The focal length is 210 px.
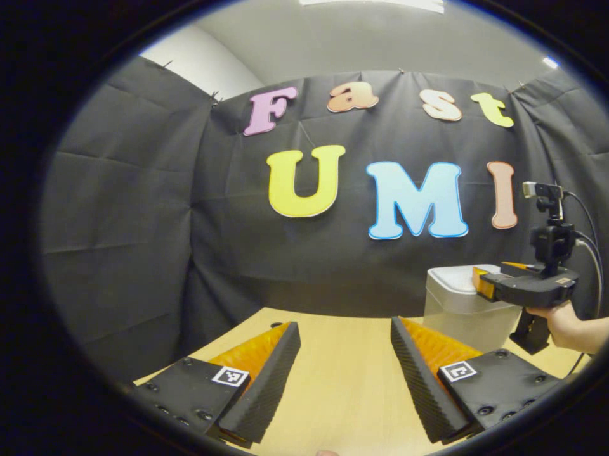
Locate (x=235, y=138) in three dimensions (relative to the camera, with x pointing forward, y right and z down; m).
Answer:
(1.078, -0.444, -0.612)

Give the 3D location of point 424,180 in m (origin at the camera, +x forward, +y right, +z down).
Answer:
(0.716, 0.491, -0.235)

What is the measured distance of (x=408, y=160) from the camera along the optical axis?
0.75 meters

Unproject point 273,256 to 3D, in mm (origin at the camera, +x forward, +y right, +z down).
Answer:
(938, -147, 148)

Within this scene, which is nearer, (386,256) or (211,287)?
(386,256)

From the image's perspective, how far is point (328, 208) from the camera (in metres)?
0.86

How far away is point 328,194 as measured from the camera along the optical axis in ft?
2.82

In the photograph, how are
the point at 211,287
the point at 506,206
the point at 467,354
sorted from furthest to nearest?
the point at 211,287, the point at 506,206, the point at 467,354

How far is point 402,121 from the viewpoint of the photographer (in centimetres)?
76.0

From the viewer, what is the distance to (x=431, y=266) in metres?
0.70

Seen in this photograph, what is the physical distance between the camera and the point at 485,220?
618mm

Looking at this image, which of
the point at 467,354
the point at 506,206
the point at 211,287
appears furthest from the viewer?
the point at 211,287

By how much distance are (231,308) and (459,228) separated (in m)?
1.25

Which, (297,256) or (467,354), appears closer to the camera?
(467,354)

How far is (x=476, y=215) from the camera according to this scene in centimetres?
63.4

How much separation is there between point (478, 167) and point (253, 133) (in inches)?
47.07

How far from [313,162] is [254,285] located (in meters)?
0.74

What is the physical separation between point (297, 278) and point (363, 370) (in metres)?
0.55

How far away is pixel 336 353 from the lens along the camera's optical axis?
0.53m

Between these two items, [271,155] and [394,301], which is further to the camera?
[271,155]

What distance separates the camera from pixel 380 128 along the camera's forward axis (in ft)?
2.61

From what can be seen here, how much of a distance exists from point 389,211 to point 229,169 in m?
0.88

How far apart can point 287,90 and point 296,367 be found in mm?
1529
